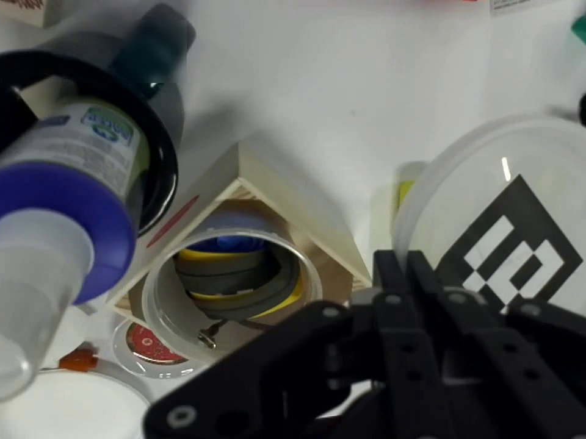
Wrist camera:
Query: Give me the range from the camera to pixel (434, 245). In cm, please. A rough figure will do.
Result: about 18cm
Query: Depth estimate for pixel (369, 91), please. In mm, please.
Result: about 318mm
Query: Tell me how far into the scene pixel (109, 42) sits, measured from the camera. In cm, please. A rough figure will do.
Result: about 26cm
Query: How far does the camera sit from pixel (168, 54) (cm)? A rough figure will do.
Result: about 23cm
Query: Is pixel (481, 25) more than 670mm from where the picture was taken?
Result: no
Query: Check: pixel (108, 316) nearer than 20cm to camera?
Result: no
